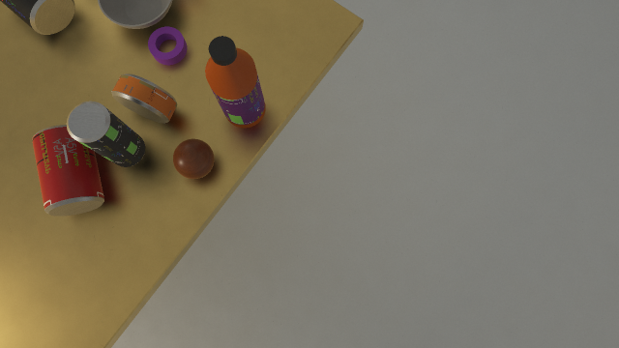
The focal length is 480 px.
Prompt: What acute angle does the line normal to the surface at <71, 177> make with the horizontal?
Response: Approx. 65 degrees

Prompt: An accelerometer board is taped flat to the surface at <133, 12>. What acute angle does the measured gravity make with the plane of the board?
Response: Approx. 90 degrees

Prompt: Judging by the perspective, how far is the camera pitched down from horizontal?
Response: Approx. 77 degrees

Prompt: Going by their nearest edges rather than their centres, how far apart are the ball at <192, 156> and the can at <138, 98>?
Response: Approx. 0.04 meters

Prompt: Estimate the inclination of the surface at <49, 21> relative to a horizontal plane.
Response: Approx. 90 degrees

